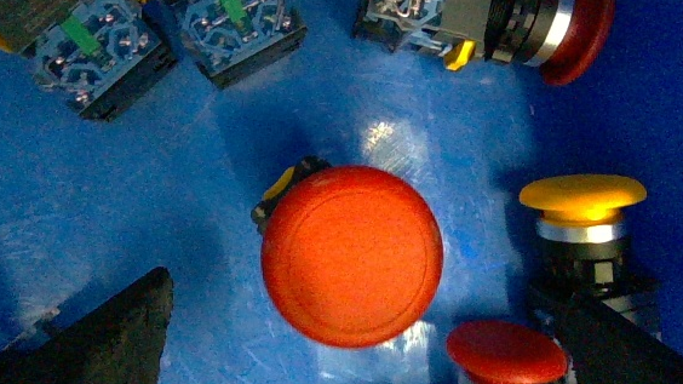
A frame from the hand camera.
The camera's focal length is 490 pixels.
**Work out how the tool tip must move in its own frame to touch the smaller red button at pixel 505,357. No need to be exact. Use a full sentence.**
The hand-frame displacement from the fingertips to the smaller red button at pixel 505,357 is 48 millimetres right, 54 millimetres down and 27 millimetres forward.

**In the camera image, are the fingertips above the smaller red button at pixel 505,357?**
Yes.

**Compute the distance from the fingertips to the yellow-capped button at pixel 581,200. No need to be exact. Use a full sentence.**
The yellow-capped button at pixel 581,200 lies roughly 90 millimetres from the fingertips.

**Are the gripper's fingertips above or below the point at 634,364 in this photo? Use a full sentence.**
In the photo, the gripper's fingertips are above the point at 634,364.

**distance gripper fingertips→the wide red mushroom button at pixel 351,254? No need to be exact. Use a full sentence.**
The distance from the fingertips to the wide red mushroom button at pixel 351,254 is 9 millimetres.

